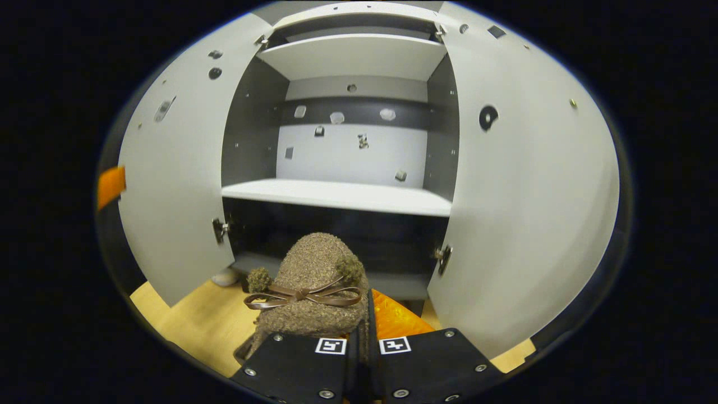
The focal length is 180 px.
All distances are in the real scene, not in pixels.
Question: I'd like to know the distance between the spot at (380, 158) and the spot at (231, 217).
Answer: 19.1 inches

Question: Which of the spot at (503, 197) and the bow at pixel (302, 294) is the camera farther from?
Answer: the spot at (503, 197)

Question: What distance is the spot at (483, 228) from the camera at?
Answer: 7.2 inches

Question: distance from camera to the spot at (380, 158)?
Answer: 22.4 inches

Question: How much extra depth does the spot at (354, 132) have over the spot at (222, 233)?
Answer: 8.7 inches

